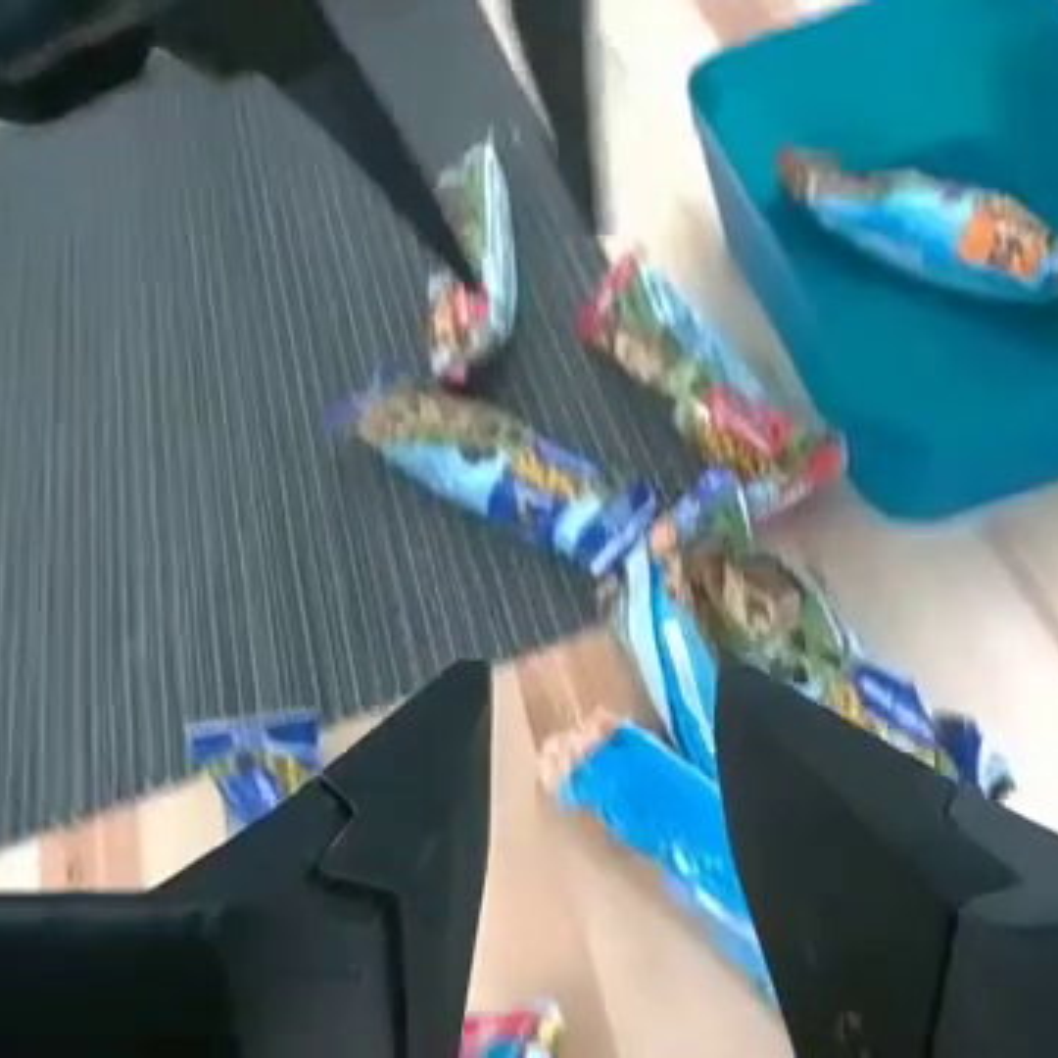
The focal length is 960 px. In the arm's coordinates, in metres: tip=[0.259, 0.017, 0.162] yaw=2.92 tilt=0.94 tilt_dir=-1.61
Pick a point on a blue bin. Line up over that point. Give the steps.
Blue bin: pixel (991, 424)
Where the gripper would land: (715, 946)
Gap right in the picture: about 0.089 m
Gap up in the picture: about 0.118 m
Picture right, in the arm's axes = (cos(yaw), sin(yaw)) = (cos(2.92), sin(2.92)) = (-0.976, 0.220)
Picture up, in the arm's axes = (-sin(yaw), cos(yaw)) = (-0.220, -0.976)
Move = gap right * picture right + gap up * picture up = 0.089 * (-0.976, 0.220) + 0.118 * (-0.220, -0.976) = (-0.113, -0.096) m
Goal = tip + move = (0.259, 0.017) + (-0.113, -0.096) = (0.146, -0.079) m
Distance to move = sqrt((-0.113)^2 + (-0.096)^2) = 0.148 m
Lined up before moving (within 0.02 m)? 0.148 >= 0.02, so no
